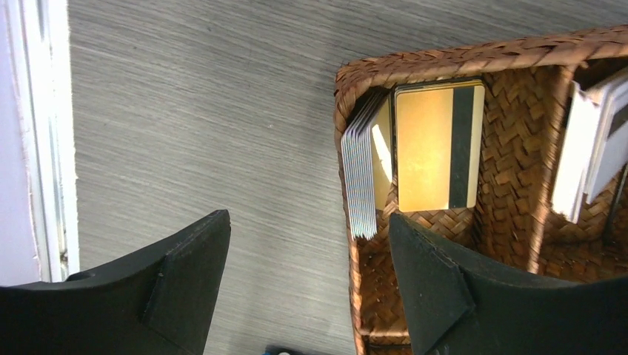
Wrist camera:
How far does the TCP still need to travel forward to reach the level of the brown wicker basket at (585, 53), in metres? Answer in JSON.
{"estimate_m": 0.034}
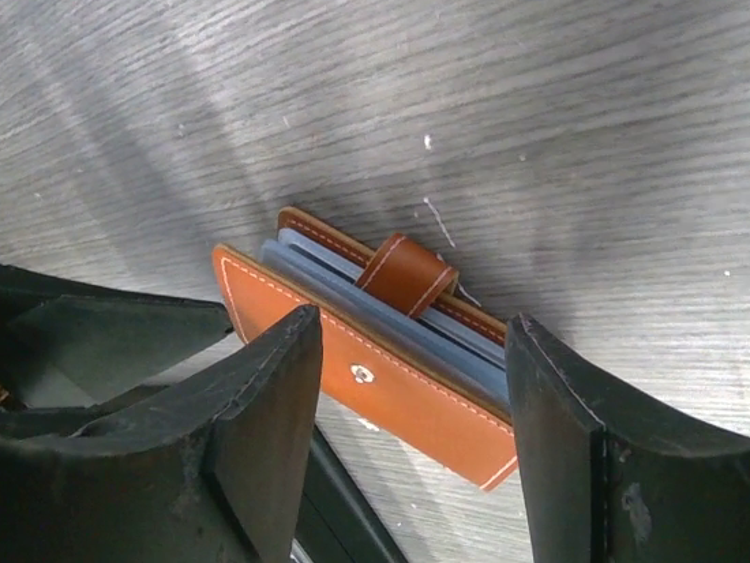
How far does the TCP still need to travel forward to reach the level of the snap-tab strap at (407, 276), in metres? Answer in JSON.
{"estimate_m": 0.023}
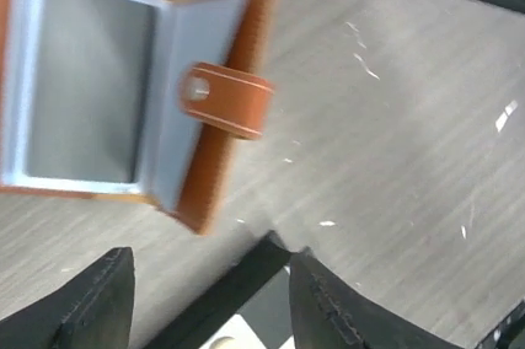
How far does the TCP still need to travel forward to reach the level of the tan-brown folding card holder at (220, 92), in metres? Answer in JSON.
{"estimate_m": 0.079}
